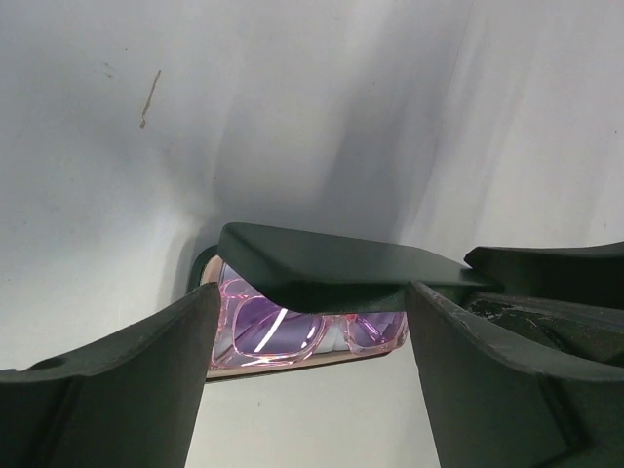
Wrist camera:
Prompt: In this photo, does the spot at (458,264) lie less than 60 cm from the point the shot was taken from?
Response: yes

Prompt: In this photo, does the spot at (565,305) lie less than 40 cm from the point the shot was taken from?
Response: yes

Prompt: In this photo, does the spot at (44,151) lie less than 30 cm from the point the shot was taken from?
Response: yes

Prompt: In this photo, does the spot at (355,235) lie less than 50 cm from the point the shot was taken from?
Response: yes

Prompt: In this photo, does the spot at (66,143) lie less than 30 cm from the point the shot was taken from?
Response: yes

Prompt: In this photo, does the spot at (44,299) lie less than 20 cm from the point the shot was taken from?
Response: yes

